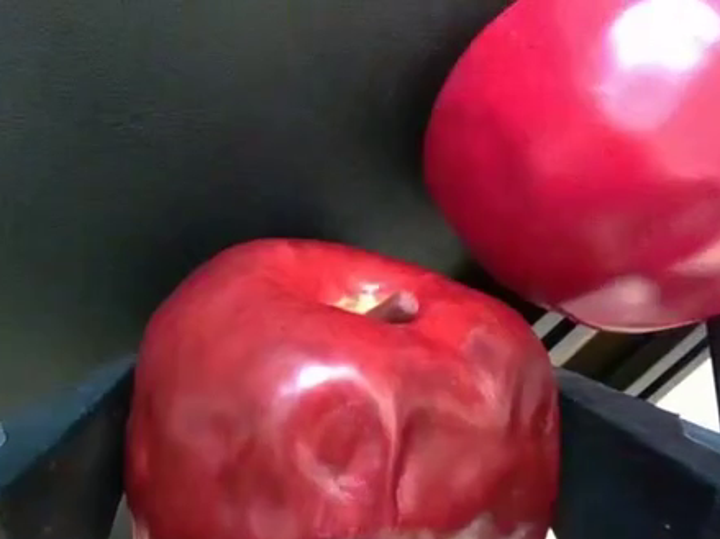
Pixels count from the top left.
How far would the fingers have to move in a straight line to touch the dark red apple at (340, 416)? 42 millimetres
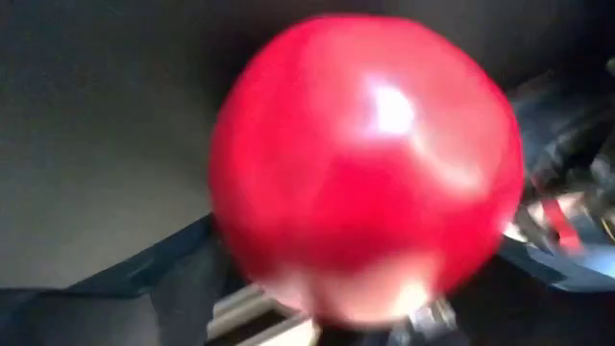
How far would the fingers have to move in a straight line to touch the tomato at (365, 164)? 49 millimetres
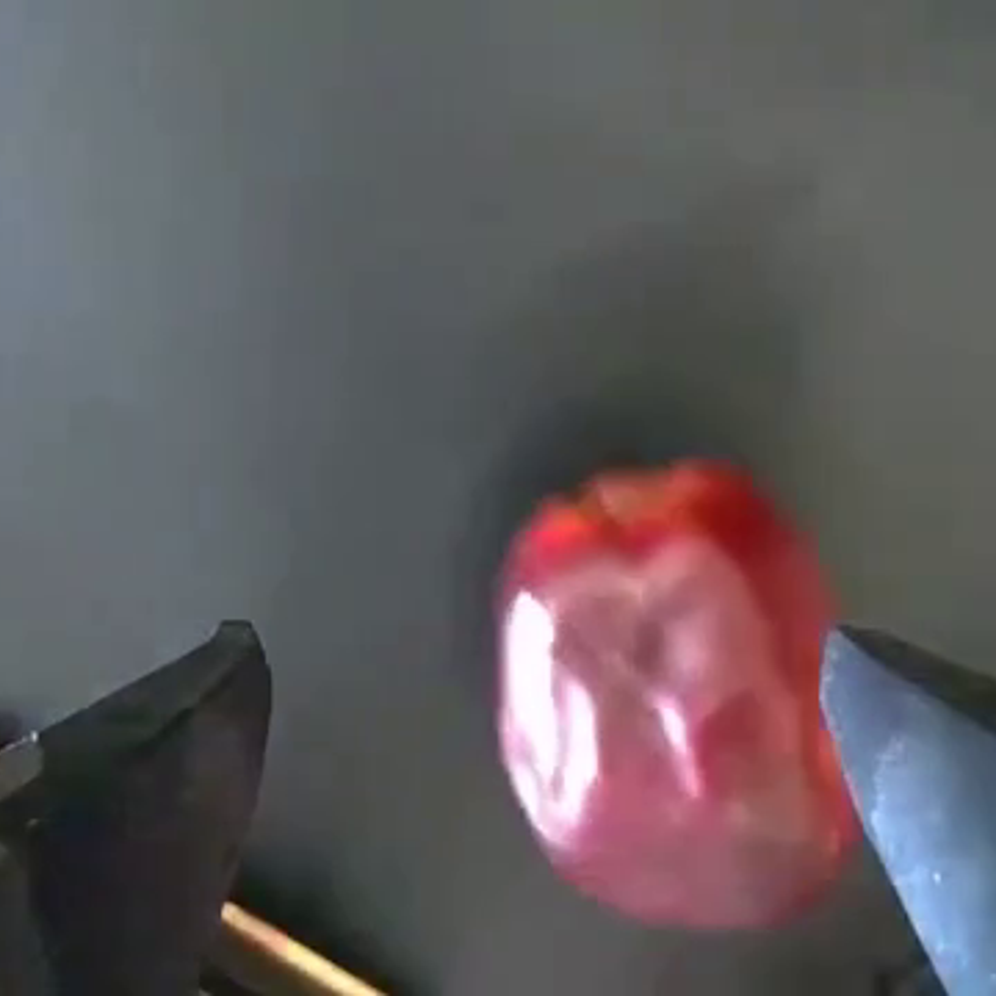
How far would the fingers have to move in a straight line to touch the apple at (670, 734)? 51 millimetres
